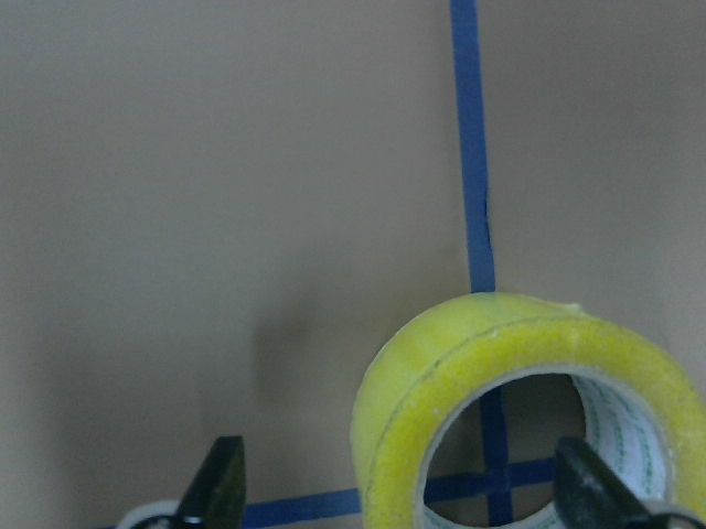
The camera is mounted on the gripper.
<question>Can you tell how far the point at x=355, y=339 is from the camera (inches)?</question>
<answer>7.7 inches</answer>
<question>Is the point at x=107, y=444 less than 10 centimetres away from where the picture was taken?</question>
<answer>no</answer>
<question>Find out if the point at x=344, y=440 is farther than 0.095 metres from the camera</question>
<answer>yes</answer>
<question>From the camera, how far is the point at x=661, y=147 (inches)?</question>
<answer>7.9 inches</answer>
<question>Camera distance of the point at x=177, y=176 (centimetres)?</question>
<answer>18.5 centimetres</answer>
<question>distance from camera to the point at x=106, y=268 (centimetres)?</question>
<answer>18.5 centimetres</answer>
